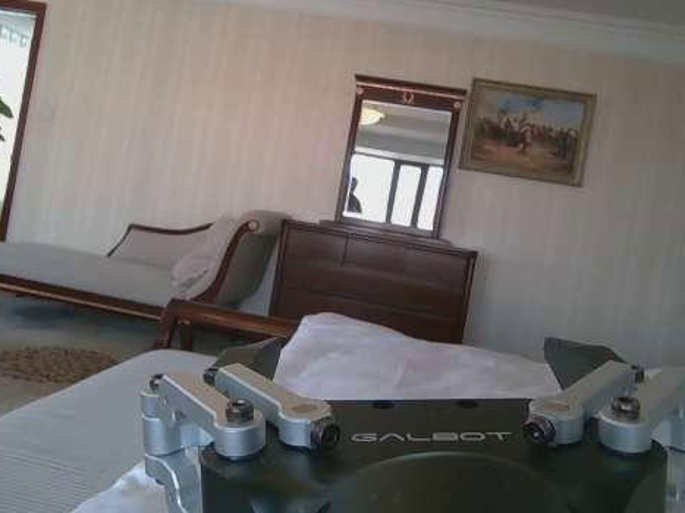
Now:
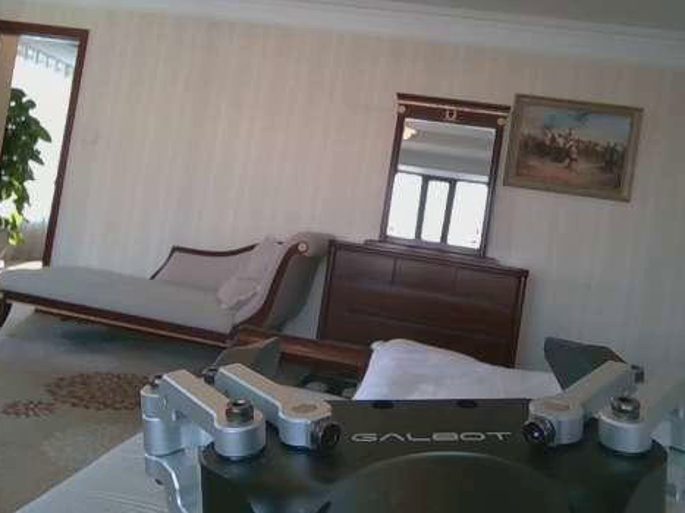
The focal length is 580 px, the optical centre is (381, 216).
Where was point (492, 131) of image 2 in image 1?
[447, 114]
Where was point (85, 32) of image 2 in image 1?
[43, 6]
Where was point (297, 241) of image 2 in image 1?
[247, 219]
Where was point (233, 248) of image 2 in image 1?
[190, 226]
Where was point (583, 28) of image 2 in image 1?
[540, 14]
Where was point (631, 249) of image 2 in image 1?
[581, 234]
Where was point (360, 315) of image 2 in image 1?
[311, 294]
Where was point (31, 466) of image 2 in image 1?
out of view
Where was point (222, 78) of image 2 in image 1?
[181, 56]
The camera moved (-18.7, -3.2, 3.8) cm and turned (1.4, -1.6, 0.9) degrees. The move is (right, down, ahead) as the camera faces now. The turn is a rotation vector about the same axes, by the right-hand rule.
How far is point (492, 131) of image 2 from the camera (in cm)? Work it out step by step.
Match in image 1: (447, 114)
Lens distortion: small
Corrected for the turn = (447, 114) rotated by (-1.4, 1.6, -0.9) degrees = (462, 127)
Shift in x = 462 - 492 = -30 px
Pixels from centre = 462 - 381 = 81 px
Depth = (focal length · move right - pixels from centre · move ahead) / shift = (580 · (-18.7) - 81 · 3.8) / (-30) = (-10846 - 307.8) / (-30) = -11153.8 / (-30) = 371.8 cm
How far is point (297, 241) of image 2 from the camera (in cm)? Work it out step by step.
Match in image 1: (247, 219)
Lens distortion: small
Corrected for the turn = (247, 219) rotated by (-1.4, 1.6, -0.9) degrees = (264, 235)
Shift in x = 264 - 297 = -33 px
Pixels from centre = 264 - 381 = -117 px
Depth = (focal length · move right - pixels from centre · move ahead) / shift = (580 · (-18.7) - (-117) · 3.8) / (-33) = (-10846 - (-444.6)) / (-33) = -10401.4 / (-33) = 315.2 cm
